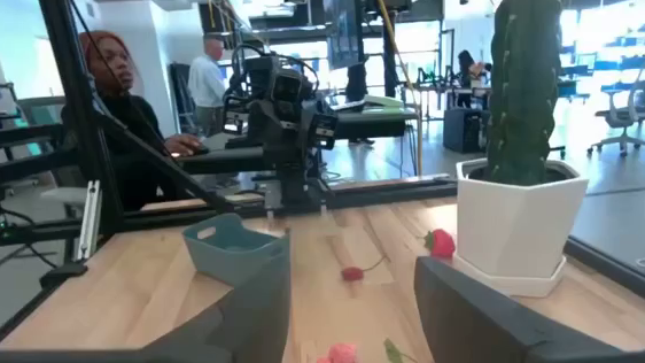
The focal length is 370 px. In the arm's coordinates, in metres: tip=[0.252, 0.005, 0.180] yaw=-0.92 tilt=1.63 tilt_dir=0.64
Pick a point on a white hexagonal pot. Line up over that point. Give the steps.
White hexagonal pot: at (515, 218)
Where the gripper would land: below the picture
Gap right in the picture ≈ 0.186 m
Gap up in the picture ≈ 0.272 m
Picture right, in the arm's axes = (cos(yaw), sin(yaw)) = (cos(-0.92), sin(-0.92)) = (0.606, -0.796)
Picture up, in the arm's axes = (-sin(yaw), cos(yaw)) = (0.796, 0.606)
Move = gap right × picture right + gap up × picture up = 0.186 × (0.606, -0.796) + 0.272 × (0.796, 0.606) = (0.329, 0.017) m
Target = tip + move = (0.252, 0.005) + (0.329, 0.017) = (0.581, 0.022) m
Distance to move = √(0.329² + 0.017²) = 0.329 m
Lined up already (within 0.02 m)? 0.329 ≥ 0.02, so no
